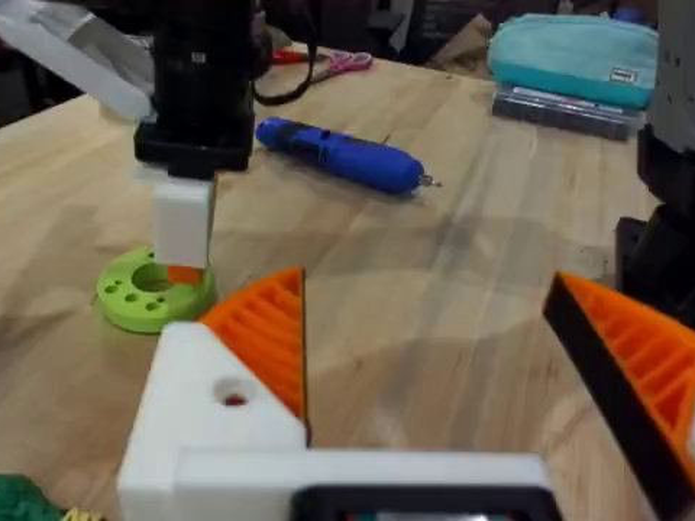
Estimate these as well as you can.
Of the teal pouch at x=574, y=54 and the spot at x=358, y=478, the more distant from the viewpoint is the teal pouch at x=574, y=54.
